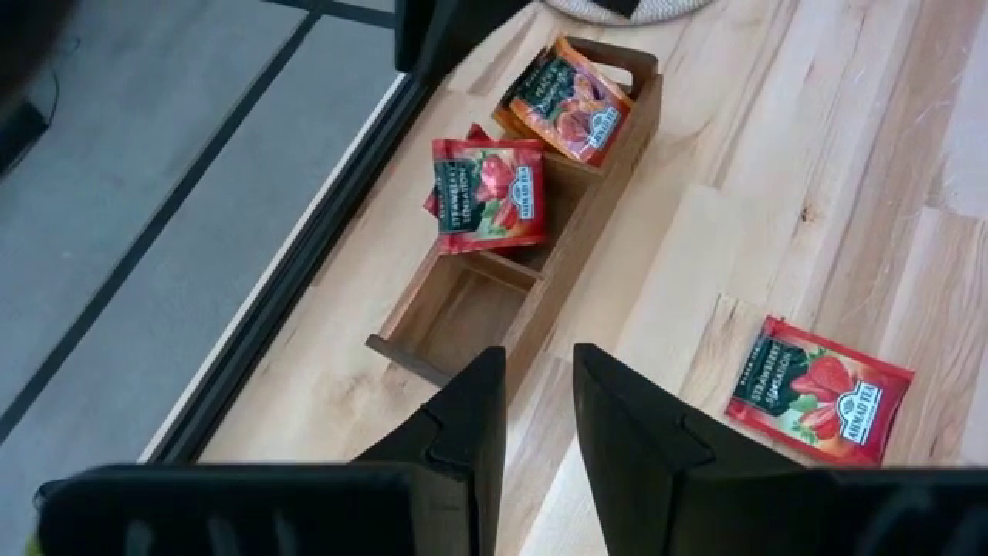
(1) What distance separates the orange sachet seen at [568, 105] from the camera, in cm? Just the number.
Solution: 31.6
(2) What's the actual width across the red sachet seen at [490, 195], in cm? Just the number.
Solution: 7.1
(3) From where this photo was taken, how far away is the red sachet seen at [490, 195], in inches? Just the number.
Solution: 11.8
